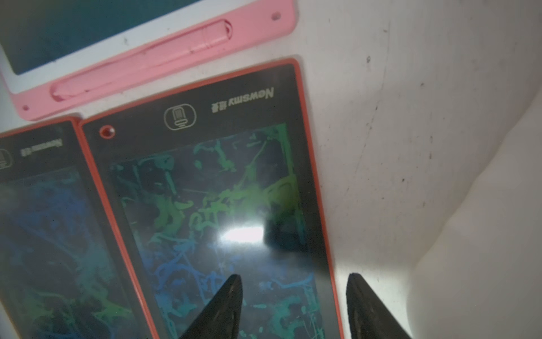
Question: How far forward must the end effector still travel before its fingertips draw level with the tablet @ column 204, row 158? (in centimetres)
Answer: ~3.7 centimetres

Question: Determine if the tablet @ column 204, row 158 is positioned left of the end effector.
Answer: yes

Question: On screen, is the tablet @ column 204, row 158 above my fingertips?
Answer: yes

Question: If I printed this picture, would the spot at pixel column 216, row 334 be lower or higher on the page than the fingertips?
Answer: lower

